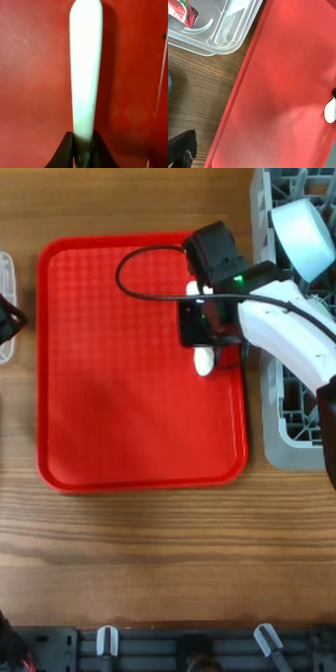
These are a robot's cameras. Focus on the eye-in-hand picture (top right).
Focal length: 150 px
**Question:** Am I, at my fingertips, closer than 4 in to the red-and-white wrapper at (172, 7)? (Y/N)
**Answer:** N

